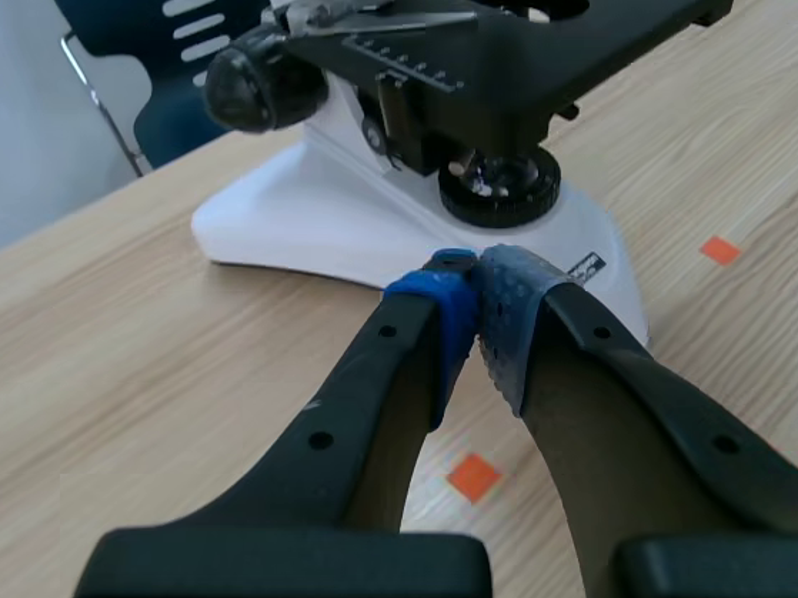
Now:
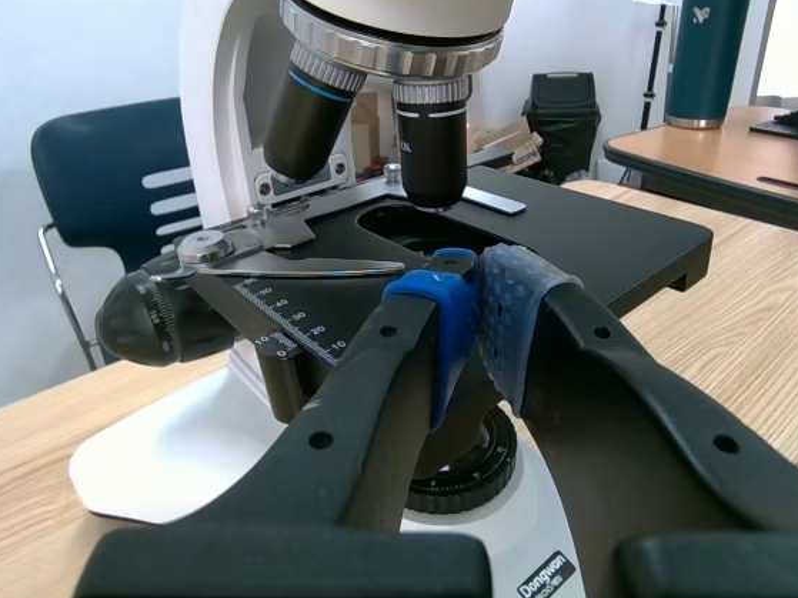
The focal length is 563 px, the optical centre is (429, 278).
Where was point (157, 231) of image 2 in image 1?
[174, 35]
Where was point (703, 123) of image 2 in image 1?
out of view
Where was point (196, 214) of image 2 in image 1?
[209, 13]
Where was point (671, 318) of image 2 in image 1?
[698, 80]
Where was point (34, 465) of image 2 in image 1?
[154, 235]
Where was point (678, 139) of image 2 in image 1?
out of view
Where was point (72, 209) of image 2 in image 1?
[86, 13]
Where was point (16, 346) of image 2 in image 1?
[68, 160]
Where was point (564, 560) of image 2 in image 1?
[597, 258]
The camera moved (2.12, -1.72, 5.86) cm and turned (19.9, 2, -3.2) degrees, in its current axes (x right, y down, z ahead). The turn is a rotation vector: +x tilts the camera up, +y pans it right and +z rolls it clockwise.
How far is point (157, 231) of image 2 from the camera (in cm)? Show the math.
Match in image 1: (174, 35)
Lens distortion: small
Without the rotation = (174, 35) rotated by (-19.9, -2, 3.2) degrees = (181, 229)
Parallax in x = 181 - 157 = 24 px
Pixels from centre = 181 - 429 = -248 px
Depth = (focal length * move right - pixels from centre * move ahead) / parallax = (563 * 2.12 - (-248) * 5.86) / 24 = (1193.56 - (-1453.28)) / 24 = 2646.84 / 24 = 110.3 cm
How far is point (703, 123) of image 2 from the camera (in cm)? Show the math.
Match in image 1: out of view, so can't triangulate
Depth ≈ 96.0 cm
